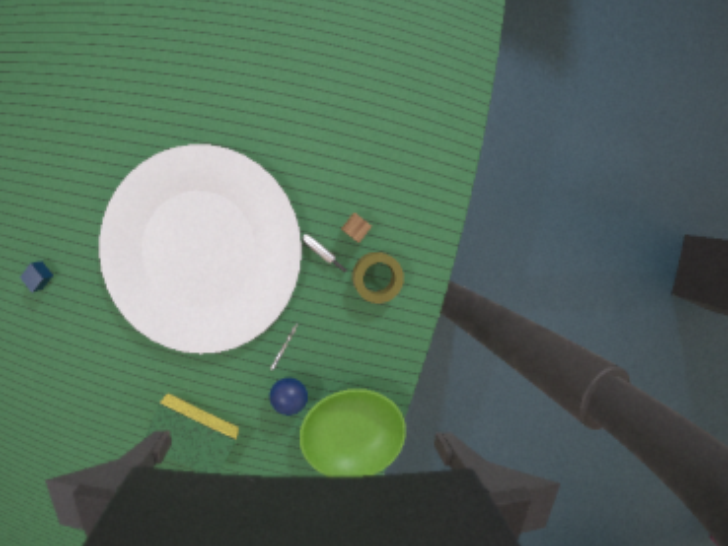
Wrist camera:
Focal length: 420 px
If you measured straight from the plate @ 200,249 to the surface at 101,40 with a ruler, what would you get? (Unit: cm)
Best guess: 26.9 cm.
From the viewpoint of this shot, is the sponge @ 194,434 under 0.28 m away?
Nope.
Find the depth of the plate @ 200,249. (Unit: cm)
Its depth is about 39.6 cm.
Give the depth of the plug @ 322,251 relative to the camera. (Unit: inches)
Its depth is about 16.0 in.
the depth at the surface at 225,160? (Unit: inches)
Its depth is about 14.9 in.
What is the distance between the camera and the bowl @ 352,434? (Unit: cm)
The depth is 44.7 cm.
